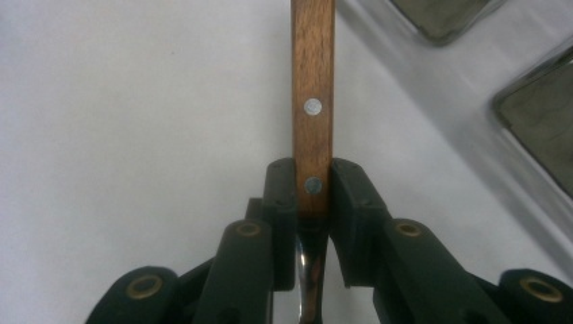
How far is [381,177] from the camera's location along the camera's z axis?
13.1 centimetres

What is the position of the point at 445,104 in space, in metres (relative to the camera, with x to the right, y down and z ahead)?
(0.074, -0.027, 0.136)

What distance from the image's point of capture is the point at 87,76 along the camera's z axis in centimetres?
14.5

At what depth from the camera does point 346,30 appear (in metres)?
0.14

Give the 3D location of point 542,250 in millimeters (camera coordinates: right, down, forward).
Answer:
(108, 37, 123)

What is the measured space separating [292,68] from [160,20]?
0.334ft

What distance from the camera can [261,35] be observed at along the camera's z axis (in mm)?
145

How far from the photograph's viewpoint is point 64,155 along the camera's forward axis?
138 millimetres

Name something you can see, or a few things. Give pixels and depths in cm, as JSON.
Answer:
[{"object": "handle", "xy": [311, 81], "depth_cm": 8.4}]

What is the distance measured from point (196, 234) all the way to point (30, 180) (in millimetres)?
84

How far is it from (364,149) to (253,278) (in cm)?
9.5

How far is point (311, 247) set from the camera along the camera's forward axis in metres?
0.09

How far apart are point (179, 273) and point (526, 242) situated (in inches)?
5.86

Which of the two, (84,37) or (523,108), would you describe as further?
(84,37)

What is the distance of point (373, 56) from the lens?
5.55 inches

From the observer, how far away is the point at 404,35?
14.2 centimetres

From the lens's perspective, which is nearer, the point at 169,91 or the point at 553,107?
the point at 553,107
